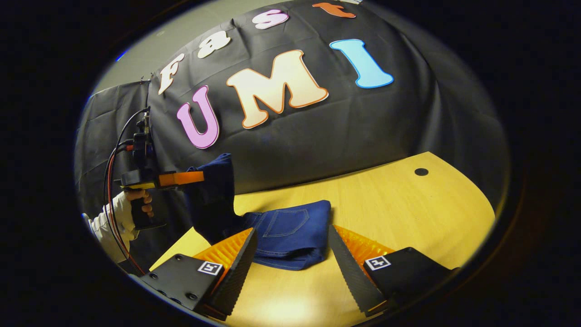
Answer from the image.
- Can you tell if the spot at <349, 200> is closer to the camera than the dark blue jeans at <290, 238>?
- no
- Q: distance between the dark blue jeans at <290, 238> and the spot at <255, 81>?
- 619 mm
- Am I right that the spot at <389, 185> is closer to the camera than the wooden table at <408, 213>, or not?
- no
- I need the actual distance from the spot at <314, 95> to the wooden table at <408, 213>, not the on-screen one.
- 508 mm
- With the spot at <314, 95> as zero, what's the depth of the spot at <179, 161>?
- 237 mm
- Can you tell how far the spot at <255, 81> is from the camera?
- 475 mm
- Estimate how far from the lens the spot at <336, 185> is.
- 512 mm
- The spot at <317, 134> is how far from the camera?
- 507 mm
